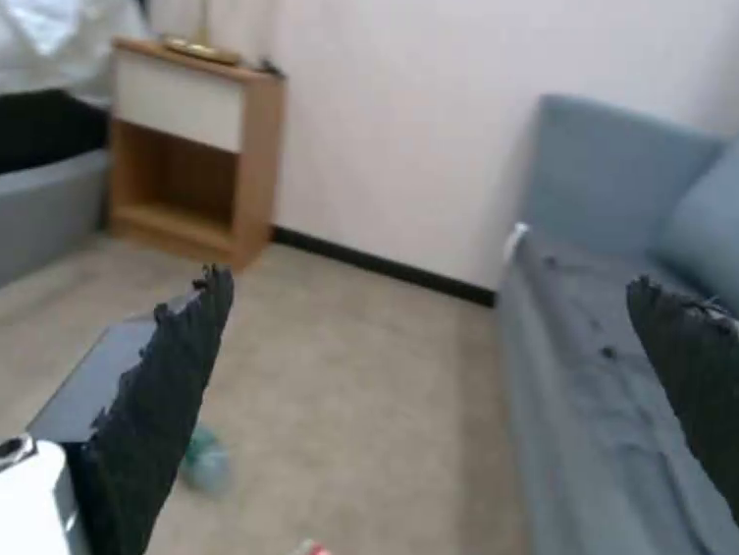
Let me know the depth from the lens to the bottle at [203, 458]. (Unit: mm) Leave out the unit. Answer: 752
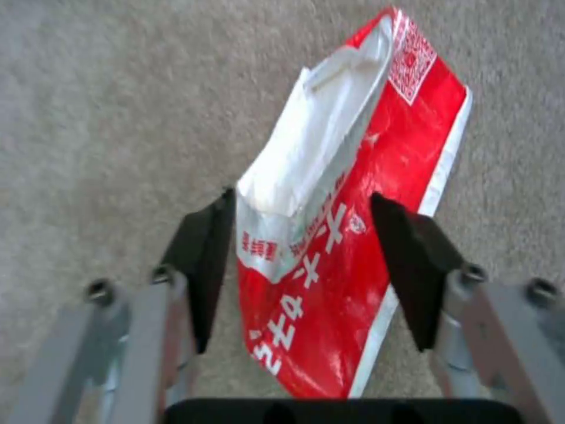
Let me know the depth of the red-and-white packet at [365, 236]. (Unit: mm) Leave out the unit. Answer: 153
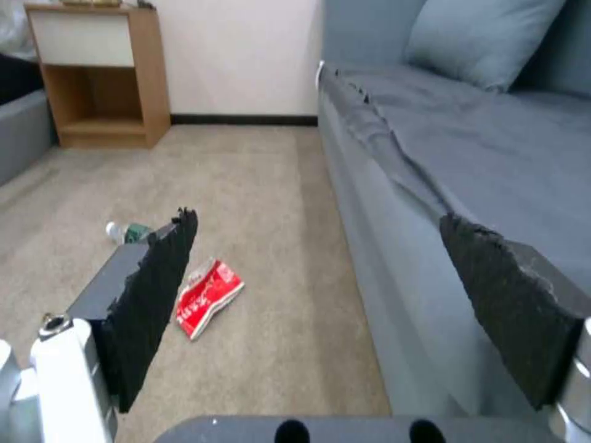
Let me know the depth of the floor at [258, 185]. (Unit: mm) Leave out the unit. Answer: 1142
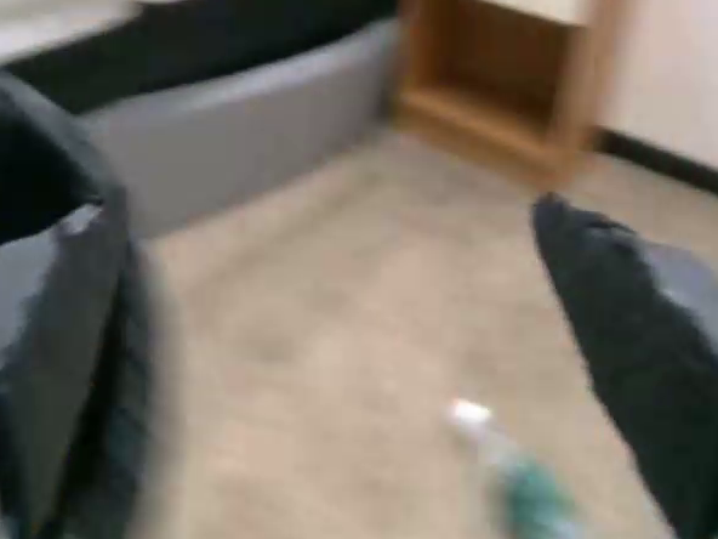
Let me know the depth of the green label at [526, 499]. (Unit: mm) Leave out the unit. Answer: 670
